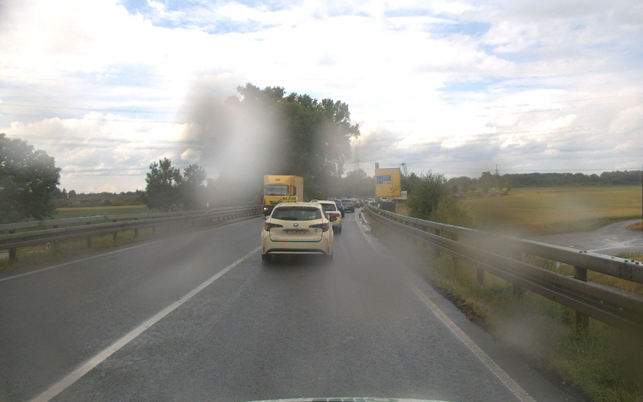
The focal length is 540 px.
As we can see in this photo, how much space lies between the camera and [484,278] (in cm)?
994

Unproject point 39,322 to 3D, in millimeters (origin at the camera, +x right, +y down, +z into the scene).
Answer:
(-3571, 1478, 6719)

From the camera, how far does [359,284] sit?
9.79 metres

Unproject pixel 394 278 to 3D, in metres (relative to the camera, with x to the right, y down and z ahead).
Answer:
(1.31, 1.51, 10.52)

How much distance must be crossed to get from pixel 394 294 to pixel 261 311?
2.46 meters

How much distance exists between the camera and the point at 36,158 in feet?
154

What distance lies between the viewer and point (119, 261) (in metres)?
13.0

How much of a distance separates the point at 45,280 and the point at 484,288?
25.9ft

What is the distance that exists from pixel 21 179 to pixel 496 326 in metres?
44.7

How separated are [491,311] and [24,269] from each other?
32.4 ft

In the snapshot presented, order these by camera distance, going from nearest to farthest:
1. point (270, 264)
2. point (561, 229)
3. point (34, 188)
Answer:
point (270, 264) → point (34, 188) → point (561, 229)

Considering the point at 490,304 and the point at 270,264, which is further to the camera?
the point at 270,264

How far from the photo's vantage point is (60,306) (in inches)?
303

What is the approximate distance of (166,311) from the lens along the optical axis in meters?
7.34

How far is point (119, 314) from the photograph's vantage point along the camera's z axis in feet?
23.8

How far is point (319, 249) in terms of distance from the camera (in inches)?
487

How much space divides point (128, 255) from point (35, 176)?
35.8 m

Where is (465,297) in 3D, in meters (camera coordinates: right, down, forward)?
(2.11, 1.44, 8.20)

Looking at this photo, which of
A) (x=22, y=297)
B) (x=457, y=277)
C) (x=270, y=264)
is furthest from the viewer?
(x=270, y=264)

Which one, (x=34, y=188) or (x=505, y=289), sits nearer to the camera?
(x=505, y=289)

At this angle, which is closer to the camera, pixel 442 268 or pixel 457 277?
pixel 457 277

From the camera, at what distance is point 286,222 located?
490 inches

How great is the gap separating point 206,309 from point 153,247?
32.5ft
